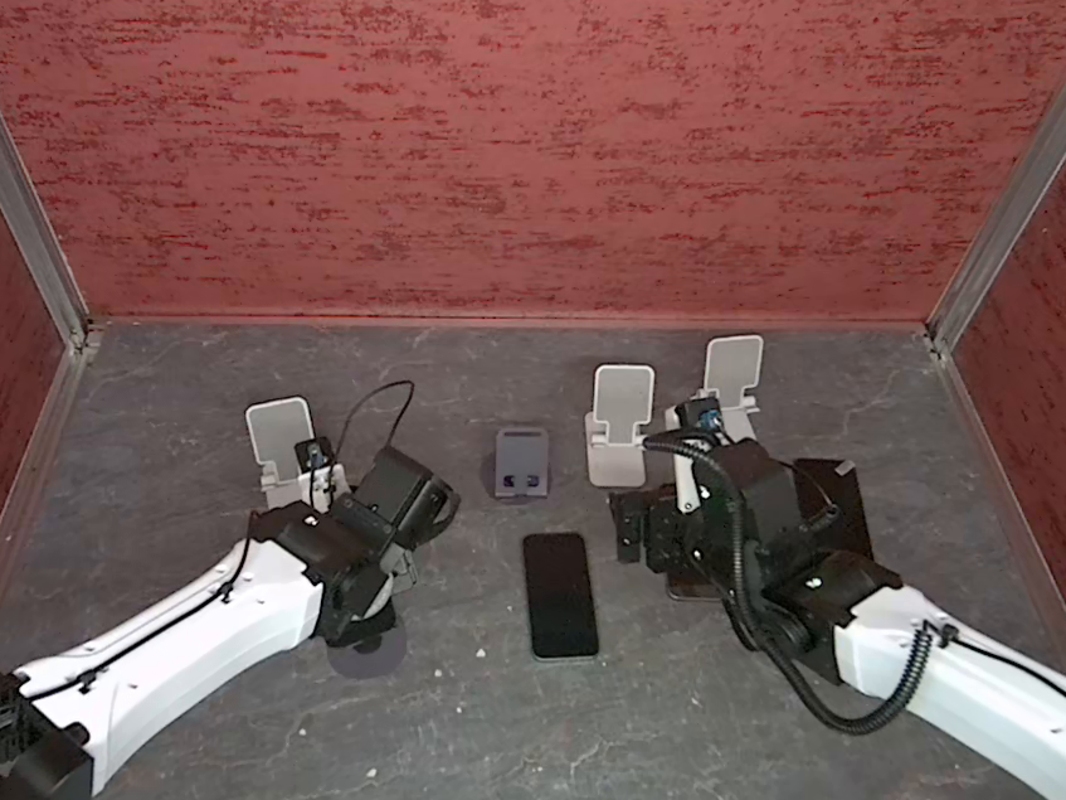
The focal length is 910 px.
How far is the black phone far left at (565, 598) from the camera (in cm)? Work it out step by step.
Endpoints: (565, 542), (565, 655)
Physical size ≈ 12.6 cm
Apparent size = 655 − 542 = 113 px
Depth = focal length × physical size ÷ apparent size = 910 × 12.6 ÷ 113 = 101.5 cm
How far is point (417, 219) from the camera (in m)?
1.126
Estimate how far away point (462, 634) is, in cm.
95.4
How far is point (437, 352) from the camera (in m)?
1.208
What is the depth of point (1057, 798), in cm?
48.6
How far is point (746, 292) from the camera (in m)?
1.226
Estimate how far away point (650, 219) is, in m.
1.127
